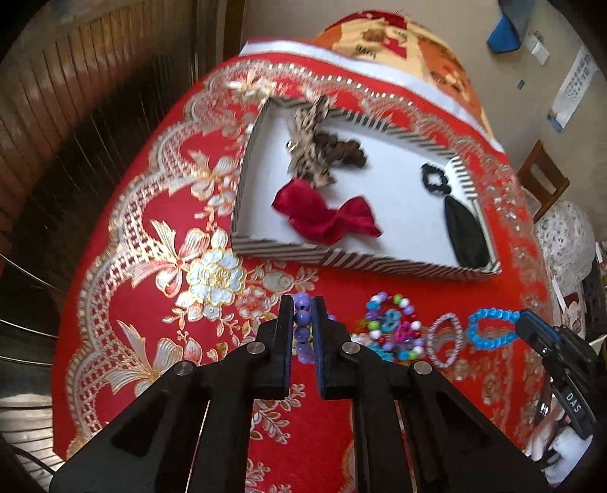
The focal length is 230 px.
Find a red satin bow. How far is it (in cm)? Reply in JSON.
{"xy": [323, 225], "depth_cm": 18.9}
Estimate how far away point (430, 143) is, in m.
0.313
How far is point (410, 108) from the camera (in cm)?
36.1
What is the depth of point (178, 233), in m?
0.201
